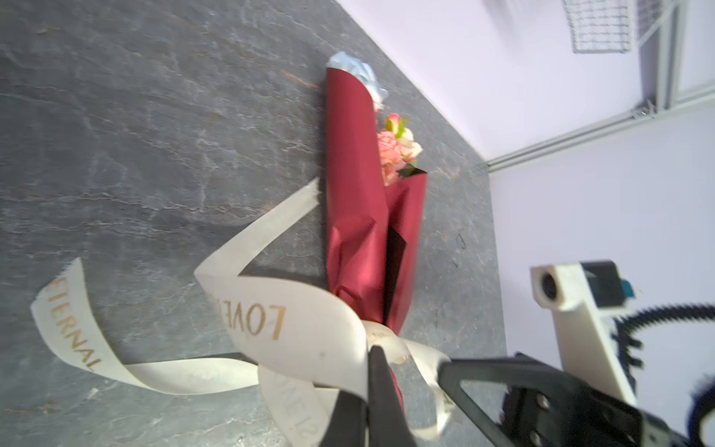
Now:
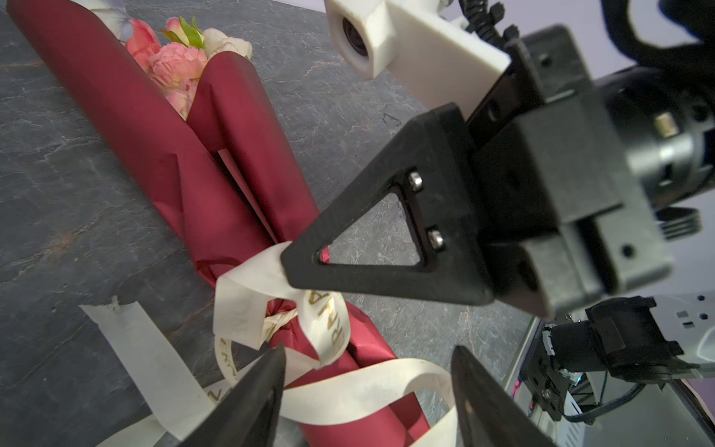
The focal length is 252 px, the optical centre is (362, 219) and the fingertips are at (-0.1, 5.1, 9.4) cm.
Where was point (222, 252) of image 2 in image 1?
[359, 292]
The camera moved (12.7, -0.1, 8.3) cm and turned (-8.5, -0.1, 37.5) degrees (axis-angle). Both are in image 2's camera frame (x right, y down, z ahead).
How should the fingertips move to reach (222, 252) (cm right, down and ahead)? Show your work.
Match in image 1: (359, 292)
Lens distortion: small
Without the rotation = (359, 292) rotated by (8.5, 0.1, -37.5) degrees = (392, 243)
Disparity in x = 392 - 222 = 170 px
Pixels from centre = 392 - 362 = 30 px
Depth = (focal length * move right - pixels from centre * move ahead) / disparity = (252 * 12.7 - 30 * 8.3) / 170 = (3200.4 - 249) / 170 = 2951.4 / 170 = 17.4 cm
Right of the camera: about -9.7 cm
Down from the camera: about 2.1 cm
From the fingertips = (right, down, depth) - fingertips = (-9.7, 2.1, 17.4) - (-0.1, 5.1, 9.4) = (-9.6, -3.0, 8.0) cm
Between the fingers? no
